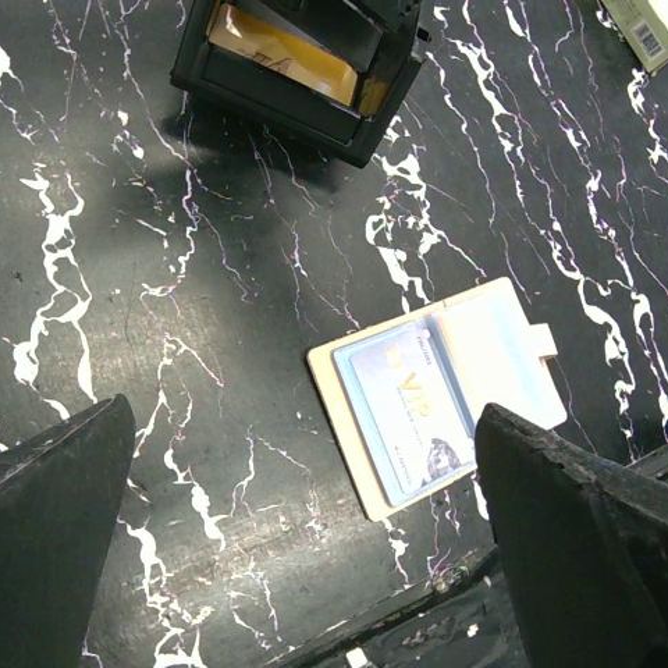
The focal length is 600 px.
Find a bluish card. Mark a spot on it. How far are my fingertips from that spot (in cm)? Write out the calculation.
Where the fingertips would meet: at (299, 411), depth ≈ 14.9 cm
Bluish card: at (405, 411), depth ≈ 35.4 cm
Ahead = object depth − fingertip depth = 35.4 − 14.9 = 20.5 cm
Right of the fingertips ≈ 5.9 cm
Down from the fingertips ≈ 2.4 cm
Straight-line distance = √(ahead² + right² + down²) = √(20.5² + 5.9² + 2.4²) = 21.5 cm
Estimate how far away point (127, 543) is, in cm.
29.5
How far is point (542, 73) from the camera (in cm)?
46.2
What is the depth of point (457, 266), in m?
0.398
